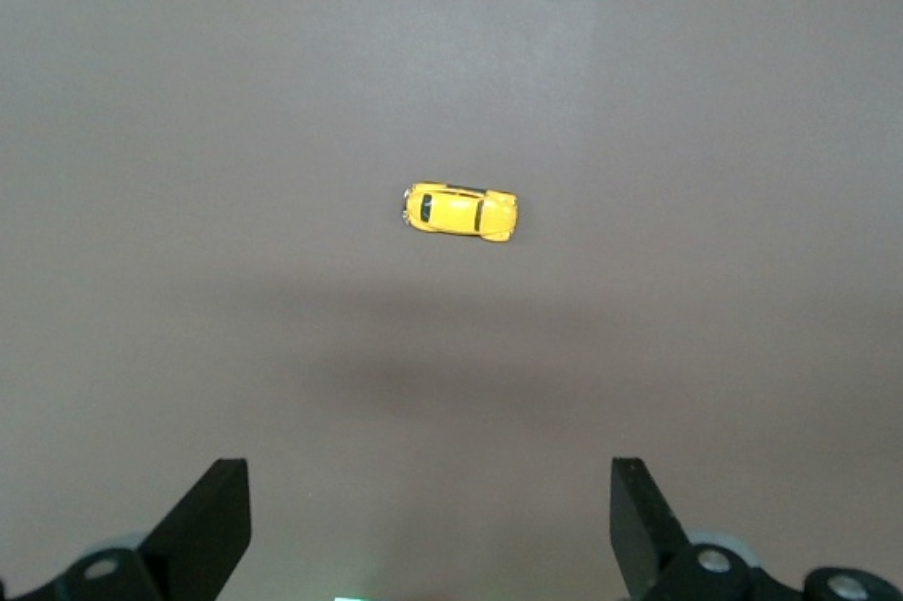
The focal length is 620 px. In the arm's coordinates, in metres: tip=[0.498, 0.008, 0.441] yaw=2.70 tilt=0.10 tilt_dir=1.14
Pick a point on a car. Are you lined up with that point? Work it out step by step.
Car: at (461, 210)
Where the gripper would land: (458, 223)
Gap right in the image ≈ 0.003 m
Gap up in the image ≈ 0.012 m
Image right, in the arm's axes = (cos(yaw), sin(yaw)) = (cos(2.70), sin(2.70)) = (-0.904, 0.427)
Image up, in the arm's axes = (-sin(yaw), cos(yaw)) = (-0.427, -0.904)
Move = gap right × image right + gap up × image up = 0.003 × (-0.904, 0.427) + 0.012 × (-0.427, -0.904) = (-0.008, -0.010) m
Goal = tip + move = (0.498, 0.008) + (-0.008, -0.010) = (0.490, -0.002) m
Distance to move = √((-0.008)² + (-0.010)²) = 0.013 m
Lined up (within 0.02 m)? 0.013 < 0.02, so yes
